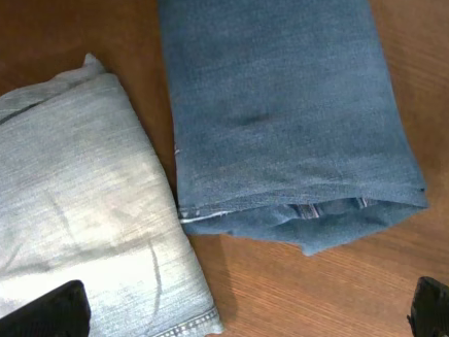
With 200 mm more along my pointing direction, would I still be short of the pale grey cloth at <72, 214>? True or false?
false
Tell me the sideways distance I'd have to cover to line up with the blue cloth at <299, 173>. In millimetres, please. Leave out the unit. Positive means right.
+34
Which side of the fingers is the pale grey cloth at <72, 214> on, and how far over, in millimetres? Leave out the unit. Count right as positive.
-144
With 330 mm more along my pointing direction, would I still be short of the blue cloth at <299, 173>? True or false?
false
